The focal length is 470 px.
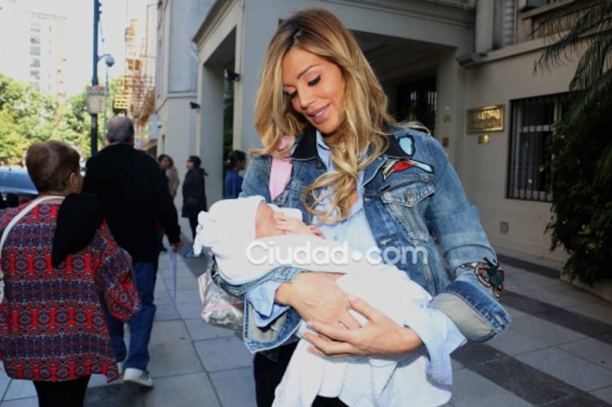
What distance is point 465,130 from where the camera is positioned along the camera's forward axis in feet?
36.7

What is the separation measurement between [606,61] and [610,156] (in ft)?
7.33

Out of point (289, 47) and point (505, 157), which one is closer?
point (289, 47)

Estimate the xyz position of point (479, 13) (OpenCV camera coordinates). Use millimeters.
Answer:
(3990, -4367, 10852)

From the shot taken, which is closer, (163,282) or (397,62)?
(163,282)

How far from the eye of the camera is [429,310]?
1.22m

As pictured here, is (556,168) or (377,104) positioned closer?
(377,104)

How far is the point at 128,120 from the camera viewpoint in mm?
4207

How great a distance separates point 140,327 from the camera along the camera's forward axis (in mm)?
3961

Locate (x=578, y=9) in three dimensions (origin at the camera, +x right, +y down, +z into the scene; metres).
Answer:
(3.76, -2.67, 6.51)

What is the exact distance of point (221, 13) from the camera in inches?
454

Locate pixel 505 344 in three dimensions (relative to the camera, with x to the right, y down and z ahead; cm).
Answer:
(207, 146, 489)

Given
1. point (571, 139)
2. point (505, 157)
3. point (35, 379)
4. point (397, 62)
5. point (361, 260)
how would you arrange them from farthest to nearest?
1. point (397, 62)
2. point (505, 157)
3. point (571, 139)
4. point (35, 379)
5. point (361, 260)

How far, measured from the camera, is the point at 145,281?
13.4 feet

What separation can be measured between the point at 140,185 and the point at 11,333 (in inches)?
69.1

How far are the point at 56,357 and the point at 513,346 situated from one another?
422 cm

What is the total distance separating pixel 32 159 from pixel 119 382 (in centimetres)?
214

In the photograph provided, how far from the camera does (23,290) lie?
2.52 m

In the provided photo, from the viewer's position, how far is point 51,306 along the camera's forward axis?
2.55 meters

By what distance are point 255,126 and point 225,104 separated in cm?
1635

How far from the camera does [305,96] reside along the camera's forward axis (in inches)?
58.4

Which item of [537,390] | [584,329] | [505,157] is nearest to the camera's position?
[537,390]

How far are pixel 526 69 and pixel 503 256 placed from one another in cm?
379
